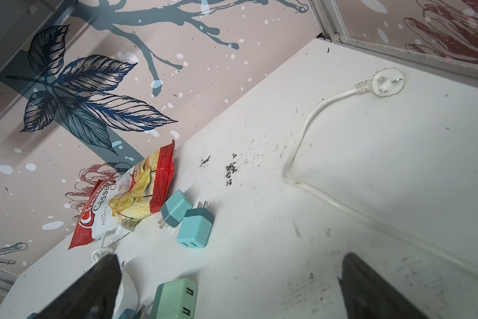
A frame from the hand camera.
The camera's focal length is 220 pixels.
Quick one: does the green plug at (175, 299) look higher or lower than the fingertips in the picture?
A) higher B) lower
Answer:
B
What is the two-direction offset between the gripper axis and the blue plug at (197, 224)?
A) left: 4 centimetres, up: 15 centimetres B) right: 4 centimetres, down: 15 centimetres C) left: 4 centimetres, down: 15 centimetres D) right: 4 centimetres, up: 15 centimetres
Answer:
C
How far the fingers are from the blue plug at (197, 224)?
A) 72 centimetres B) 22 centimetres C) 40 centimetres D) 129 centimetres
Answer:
B
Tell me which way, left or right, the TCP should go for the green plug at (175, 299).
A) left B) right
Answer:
A
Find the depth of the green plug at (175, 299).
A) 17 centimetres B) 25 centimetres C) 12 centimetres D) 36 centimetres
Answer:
B
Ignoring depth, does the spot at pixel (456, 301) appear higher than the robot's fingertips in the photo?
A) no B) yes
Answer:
A
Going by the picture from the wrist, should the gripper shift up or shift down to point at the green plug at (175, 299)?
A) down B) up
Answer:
A
